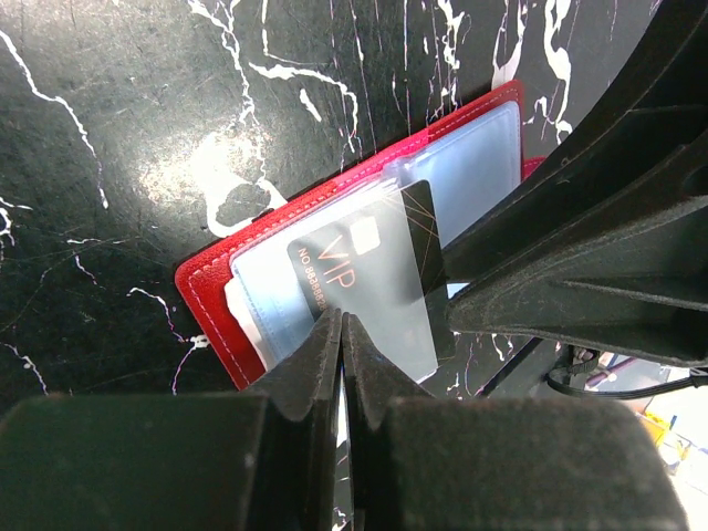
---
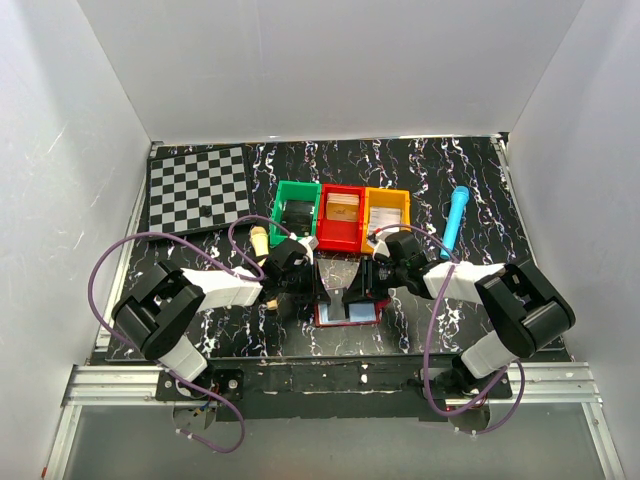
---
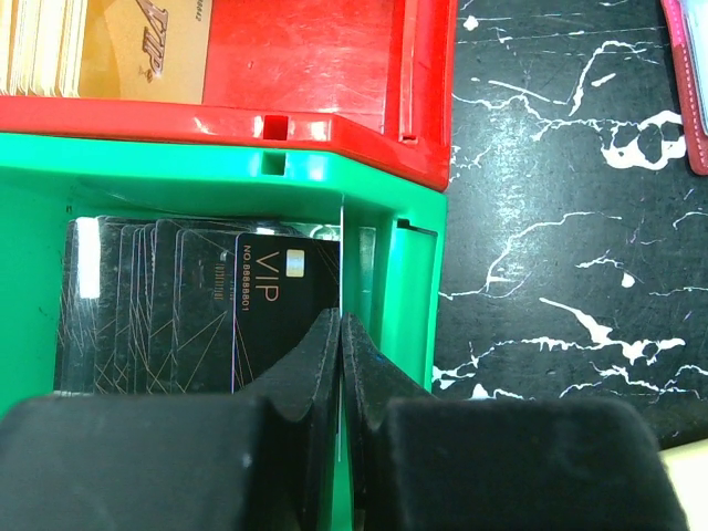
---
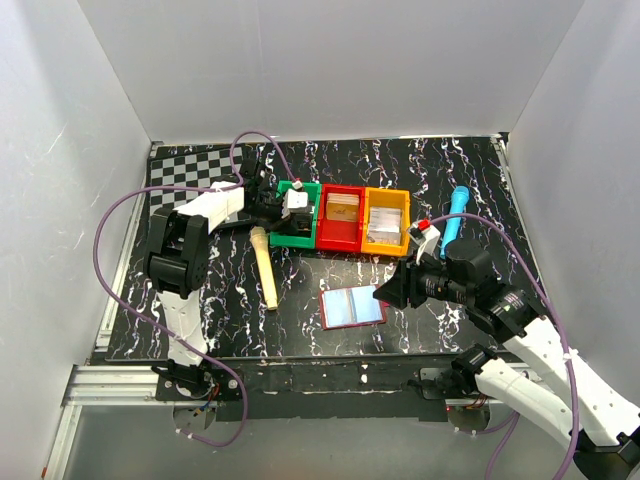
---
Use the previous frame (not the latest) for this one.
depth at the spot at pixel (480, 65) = 19.7 cm.
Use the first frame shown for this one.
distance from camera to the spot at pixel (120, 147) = 10.1 cm.
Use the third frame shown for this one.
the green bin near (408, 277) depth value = 15.6 cm.
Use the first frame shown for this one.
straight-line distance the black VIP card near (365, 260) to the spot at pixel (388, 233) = 1.2 cm.
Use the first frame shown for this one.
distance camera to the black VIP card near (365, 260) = 15.0 cm.
